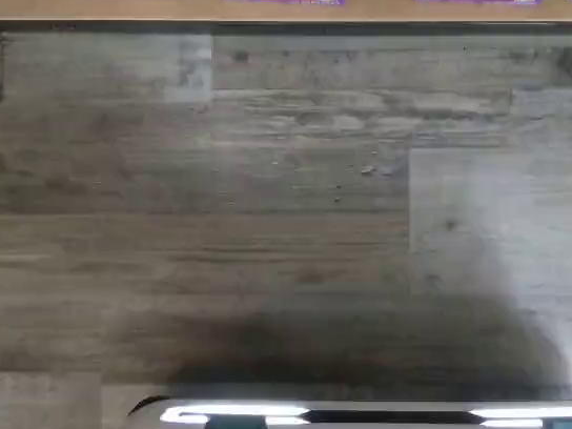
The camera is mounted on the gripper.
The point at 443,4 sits 71.8 cm from the camera.
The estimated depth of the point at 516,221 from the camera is 77.9 cm.
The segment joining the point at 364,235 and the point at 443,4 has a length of 28.2 cm.
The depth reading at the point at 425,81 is 78.7 cm.
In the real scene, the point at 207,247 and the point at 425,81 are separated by 34.2 cm, point to point.
